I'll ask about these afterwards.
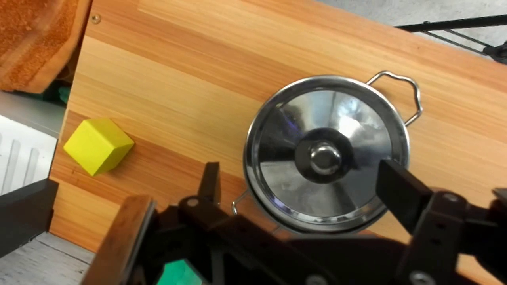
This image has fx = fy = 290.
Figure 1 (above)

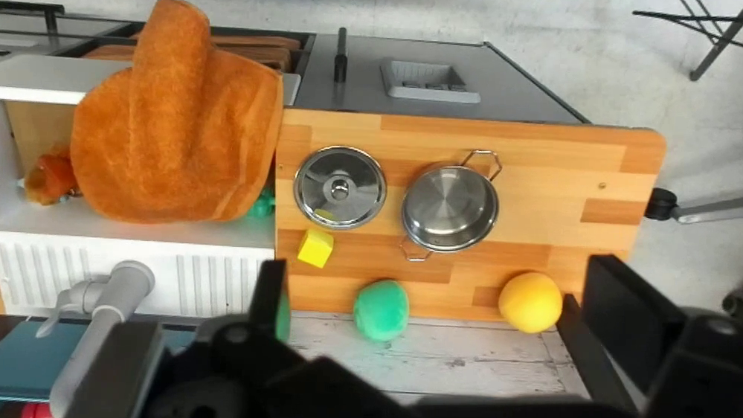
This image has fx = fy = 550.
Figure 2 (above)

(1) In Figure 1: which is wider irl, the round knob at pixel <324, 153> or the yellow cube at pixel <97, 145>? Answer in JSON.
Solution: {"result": "yellow cube"}
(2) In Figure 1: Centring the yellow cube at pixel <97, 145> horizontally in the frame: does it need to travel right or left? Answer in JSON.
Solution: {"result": "right"}
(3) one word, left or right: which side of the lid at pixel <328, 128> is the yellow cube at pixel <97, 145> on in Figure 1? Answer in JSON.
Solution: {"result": "left"}
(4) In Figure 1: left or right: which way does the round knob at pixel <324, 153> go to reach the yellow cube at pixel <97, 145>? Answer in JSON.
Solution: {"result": "left"}
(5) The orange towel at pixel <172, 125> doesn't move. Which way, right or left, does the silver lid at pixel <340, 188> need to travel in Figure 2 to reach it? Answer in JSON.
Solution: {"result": "left"}
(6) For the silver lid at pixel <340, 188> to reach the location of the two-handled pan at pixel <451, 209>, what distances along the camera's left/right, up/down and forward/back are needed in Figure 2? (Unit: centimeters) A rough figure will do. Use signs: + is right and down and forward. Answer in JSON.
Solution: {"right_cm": 12, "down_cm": 2, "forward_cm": 0}
